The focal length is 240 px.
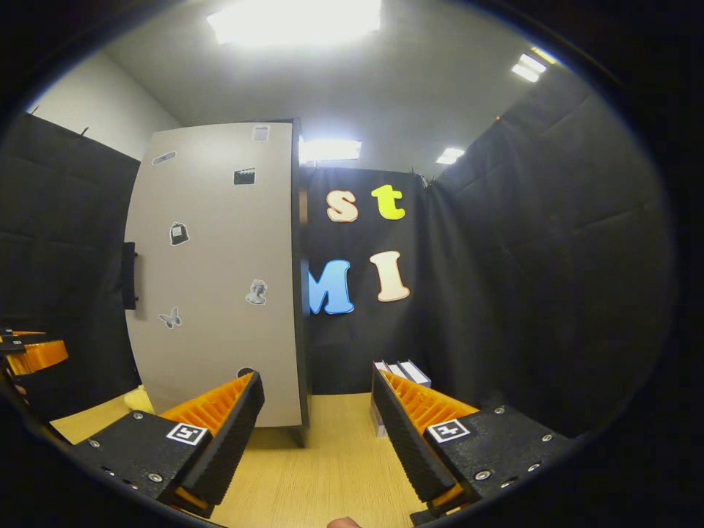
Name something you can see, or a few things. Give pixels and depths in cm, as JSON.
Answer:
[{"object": "door", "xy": [212, 279], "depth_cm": 35.7}]

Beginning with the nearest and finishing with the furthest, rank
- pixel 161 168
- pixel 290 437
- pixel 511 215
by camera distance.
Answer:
pixel 161 168
pixel 290 437
pixel 511 215

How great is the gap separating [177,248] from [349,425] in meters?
0.680

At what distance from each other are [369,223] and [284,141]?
2.663 feet

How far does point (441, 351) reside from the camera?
3.111 ft

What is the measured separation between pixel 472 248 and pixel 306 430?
3.205ft

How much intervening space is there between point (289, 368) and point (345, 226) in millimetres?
898

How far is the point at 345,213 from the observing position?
3.914 ft

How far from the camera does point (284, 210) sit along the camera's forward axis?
1.370 feet

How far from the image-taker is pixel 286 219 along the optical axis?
418 mm

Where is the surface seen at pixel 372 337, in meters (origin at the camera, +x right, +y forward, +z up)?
(0.103, 1.017, -0.378)

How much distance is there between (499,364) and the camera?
2.171 ft

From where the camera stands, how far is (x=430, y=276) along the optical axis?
110.2 cm

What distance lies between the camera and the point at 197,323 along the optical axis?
0.339 meters

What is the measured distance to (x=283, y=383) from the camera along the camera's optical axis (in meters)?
0.390

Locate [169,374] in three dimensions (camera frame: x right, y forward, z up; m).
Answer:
(-0.348, 0.304, -0.249)

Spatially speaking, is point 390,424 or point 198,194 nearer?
point 390,424

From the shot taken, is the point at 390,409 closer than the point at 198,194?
Yes
